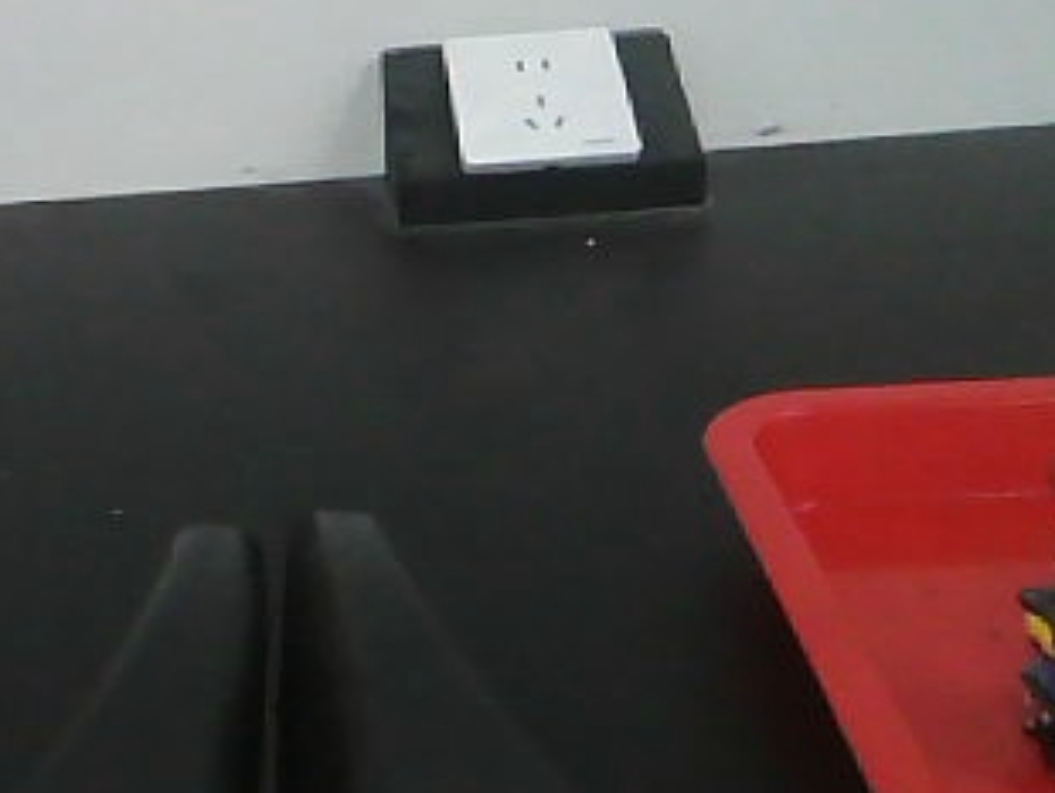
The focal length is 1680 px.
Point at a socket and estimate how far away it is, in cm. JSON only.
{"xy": [536, 100], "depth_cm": 83.2}
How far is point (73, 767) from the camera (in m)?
0.08
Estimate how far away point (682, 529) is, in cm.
52.1
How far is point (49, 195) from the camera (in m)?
0.91
